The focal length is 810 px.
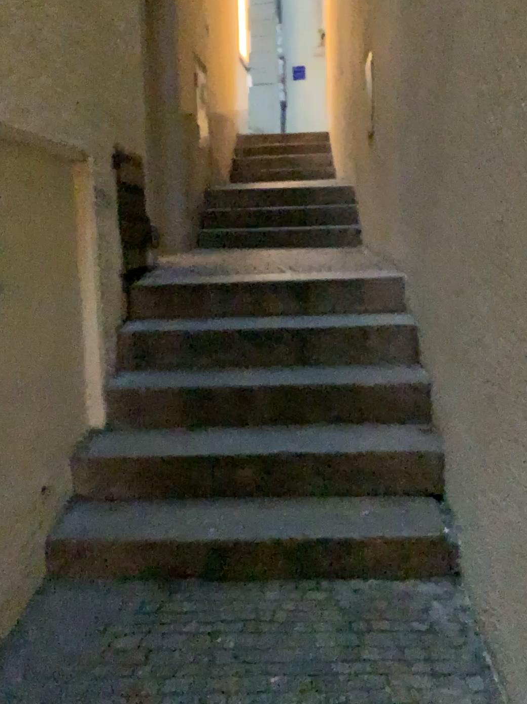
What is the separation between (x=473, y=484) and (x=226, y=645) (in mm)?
809

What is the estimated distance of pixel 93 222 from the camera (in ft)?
11.5

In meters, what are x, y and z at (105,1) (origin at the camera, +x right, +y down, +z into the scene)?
(-0.73, -1.61, 3.65)

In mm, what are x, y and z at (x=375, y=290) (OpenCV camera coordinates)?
(518, -284, 3749)

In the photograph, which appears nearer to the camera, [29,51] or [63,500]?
[29,51]

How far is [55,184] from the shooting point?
301cm

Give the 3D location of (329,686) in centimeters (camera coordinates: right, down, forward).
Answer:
(17, 83, 209)

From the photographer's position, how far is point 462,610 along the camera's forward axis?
2367 mm

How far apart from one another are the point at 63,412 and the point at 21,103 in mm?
1195

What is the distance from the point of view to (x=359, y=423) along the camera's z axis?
10.4 ft

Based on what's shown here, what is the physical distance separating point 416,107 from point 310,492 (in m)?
1.49

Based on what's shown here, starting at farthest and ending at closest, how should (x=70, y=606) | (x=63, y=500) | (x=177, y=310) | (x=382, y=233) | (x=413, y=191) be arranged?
1. (x=382, y=233)
2. (x=177, y=310)
3. (x=413, y=191)
4. (x=63, y=500)
5. (x=70, y=606)

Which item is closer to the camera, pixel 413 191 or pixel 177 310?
pixel 413 191

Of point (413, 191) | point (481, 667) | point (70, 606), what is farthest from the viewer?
point (413, 191)

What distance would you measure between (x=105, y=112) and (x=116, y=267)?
73 cm

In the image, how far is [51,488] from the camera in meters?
2.95

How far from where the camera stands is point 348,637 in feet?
7.50

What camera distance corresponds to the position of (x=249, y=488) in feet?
9.70

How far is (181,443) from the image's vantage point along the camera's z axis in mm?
3026

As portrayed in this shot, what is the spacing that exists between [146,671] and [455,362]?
4.03ft

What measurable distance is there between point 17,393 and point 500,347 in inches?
59.5

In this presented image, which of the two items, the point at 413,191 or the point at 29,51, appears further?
the point at 413,191

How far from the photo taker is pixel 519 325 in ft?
5.67
